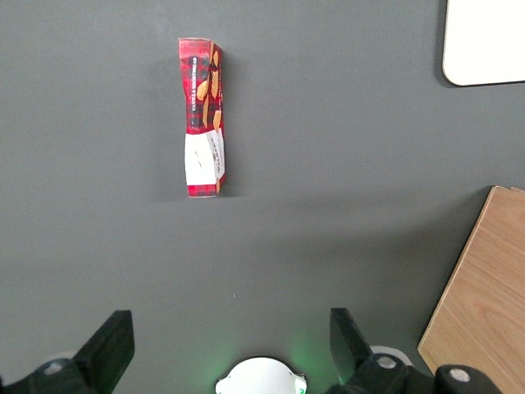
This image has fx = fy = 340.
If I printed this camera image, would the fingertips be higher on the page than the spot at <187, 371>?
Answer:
Yes.
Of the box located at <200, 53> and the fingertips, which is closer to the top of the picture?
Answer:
The box located at <200, 53> is nearer the top of the picture than the fingertips.
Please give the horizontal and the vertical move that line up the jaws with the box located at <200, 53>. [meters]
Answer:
Approximately 0.05 meters left and 0.19 meters up.
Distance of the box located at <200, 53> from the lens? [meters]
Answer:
About 0.43 meters from the camera.
